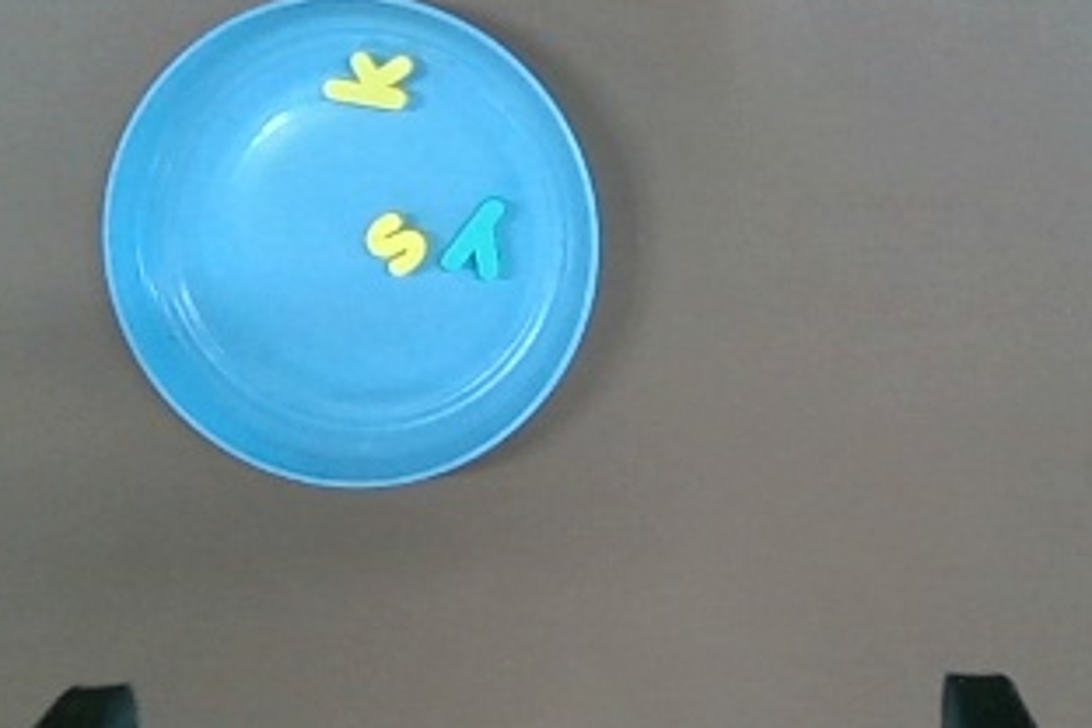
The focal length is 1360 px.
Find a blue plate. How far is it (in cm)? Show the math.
Position in the image: (257, 285)
Edge pixels: (103, 239), (600, 239)
Span in the image = 600 - 103 = 497 px
Real span: about 19.8 cm
Depth = focal length * real span / span in the image = 1360 * 19.8 / 497 = 54.2 cm
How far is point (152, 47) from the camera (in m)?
0.56
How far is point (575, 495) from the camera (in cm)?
57.0
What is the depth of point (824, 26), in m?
0.55
